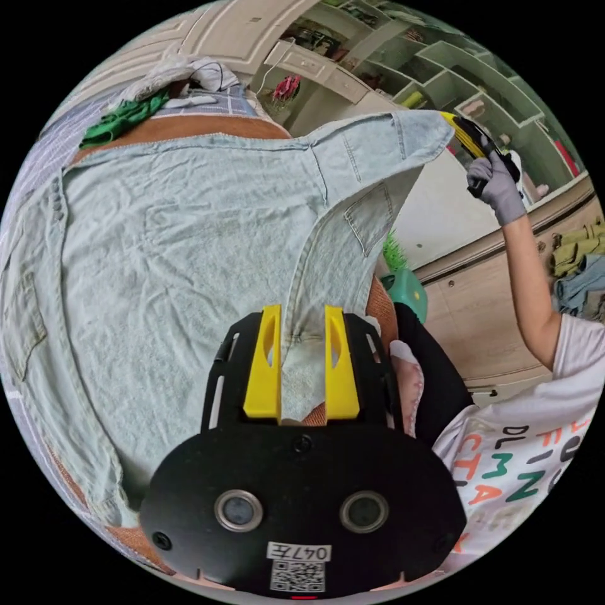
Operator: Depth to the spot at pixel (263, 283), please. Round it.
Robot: Approximately 29 centimetres.
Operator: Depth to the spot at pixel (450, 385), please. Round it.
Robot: Approximately 34 centimetres.
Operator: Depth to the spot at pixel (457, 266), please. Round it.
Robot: Approximately 107 centimetres.
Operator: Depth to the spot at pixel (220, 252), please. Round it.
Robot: Approximately 27 centimetres.
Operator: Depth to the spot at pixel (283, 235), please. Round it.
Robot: Approximately 34 centimetres.
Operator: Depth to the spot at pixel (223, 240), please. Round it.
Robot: Approximately 28 centimetres.
